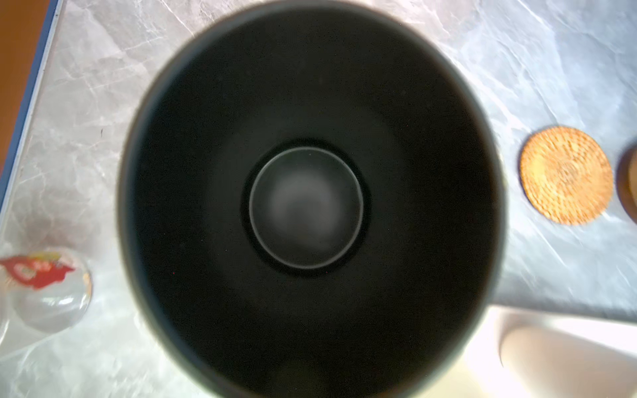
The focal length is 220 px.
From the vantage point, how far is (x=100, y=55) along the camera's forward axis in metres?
0.27

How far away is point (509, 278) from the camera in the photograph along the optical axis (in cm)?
24.8

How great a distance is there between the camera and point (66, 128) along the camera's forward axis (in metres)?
0.26

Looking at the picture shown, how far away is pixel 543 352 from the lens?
197 millimetres

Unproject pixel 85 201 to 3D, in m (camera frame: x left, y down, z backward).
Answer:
(0.250, 0.008, -0.248)

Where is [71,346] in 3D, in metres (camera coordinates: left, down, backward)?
(0.248, 0.148, -0.232)

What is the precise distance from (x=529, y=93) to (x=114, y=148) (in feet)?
1.63

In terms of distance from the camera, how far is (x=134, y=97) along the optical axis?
26.3cm

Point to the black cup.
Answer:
(310, 206)

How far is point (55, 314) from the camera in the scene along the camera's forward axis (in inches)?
8.29

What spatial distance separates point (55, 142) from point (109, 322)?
20.0cm

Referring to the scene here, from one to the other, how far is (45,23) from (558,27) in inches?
25.17

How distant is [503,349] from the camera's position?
233 mm

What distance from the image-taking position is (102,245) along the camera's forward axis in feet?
0.80

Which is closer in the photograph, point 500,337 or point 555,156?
point 500,337

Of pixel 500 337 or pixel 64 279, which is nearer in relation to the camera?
pixel 64 279

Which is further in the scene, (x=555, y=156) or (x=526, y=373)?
(x=555, y=156)

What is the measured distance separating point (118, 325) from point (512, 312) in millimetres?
416
